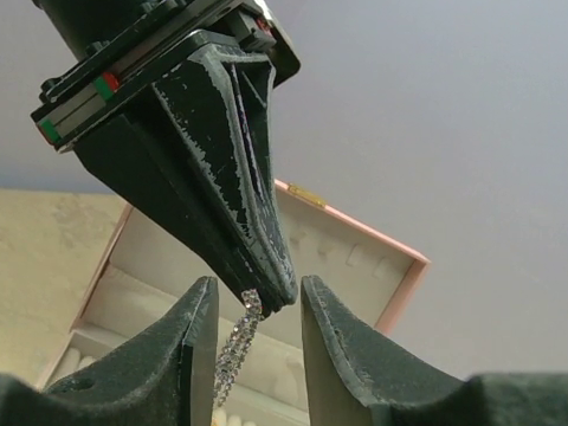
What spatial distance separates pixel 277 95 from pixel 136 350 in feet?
2.668

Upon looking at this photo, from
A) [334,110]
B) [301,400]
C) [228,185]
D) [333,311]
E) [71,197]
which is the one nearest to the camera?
[333,311]

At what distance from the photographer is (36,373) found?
42.6cm

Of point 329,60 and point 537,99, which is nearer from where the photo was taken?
point 537,99

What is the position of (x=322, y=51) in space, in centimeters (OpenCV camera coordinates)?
(6.0, -25.4, 82.4)

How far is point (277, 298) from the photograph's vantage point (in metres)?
0.163

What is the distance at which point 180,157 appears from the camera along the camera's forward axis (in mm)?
158

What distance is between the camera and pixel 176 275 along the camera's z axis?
0.397 metres

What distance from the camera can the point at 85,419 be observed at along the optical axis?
4.3 cm

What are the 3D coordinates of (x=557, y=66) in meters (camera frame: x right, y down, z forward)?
(0.326, -0.174, 0.628)

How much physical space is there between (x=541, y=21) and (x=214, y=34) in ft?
1.992

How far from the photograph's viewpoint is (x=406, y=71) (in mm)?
741

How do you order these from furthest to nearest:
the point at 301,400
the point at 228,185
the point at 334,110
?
1. the point at 334,110
2. the point at 301,400
3. the point at 228,185

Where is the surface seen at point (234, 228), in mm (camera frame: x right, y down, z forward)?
(-15, 5, 158)

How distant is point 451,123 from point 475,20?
133 mm

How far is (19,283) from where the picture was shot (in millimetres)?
508

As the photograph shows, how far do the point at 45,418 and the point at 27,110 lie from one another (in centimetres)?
68.1

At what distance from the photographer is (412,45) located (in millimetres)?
736

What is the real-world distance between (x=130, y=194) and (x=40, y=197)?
0.572 meters

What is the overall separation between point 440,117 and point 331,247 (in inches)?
15.36

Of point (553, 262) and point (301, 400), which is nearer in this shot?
point (301, 400)

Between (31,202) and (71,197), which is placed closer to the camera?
(31,202)

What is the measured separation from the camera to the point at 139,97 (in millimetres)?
153
